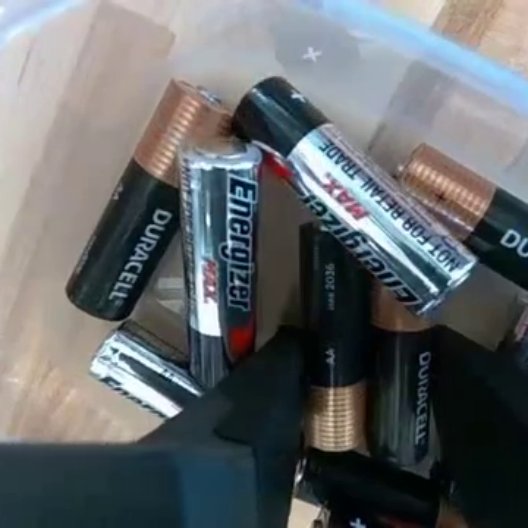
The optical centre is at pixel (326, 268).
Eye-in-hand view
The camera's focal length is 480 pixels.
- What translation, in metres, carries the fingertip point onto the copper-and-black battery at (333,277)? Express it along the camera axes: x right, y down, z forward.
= [-0.009, -0.017, -0.022]
